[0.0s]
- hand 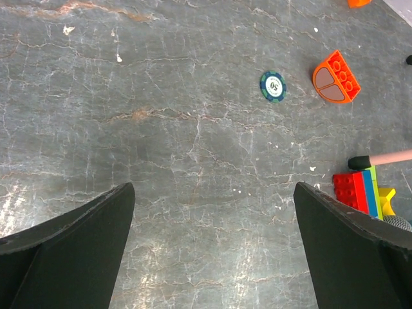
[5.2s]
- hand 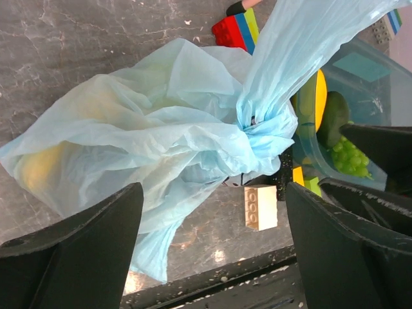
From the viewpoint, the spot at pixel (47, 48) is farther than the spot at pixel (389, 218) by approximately 7.8 cm.
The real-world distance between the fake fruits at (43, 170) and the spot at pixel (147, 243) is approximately 12.0 cm.
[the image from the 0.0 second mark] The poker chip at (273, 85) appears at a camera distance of 34.5 cm.
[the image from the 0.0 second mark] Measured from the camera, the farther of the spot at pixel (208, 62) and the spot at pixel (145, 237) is the spot at pixel (208, 62).
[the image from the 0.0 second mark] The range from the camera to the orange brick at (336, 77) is 34.7 cm.
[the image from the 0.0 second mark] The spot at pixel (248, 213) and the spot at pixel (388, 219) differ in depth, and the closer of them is the spot at pixel (248, 213).
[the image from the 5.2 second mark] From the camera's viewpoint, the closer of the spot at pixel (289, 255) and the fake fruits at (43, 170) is the fake fruits at (43, 170).
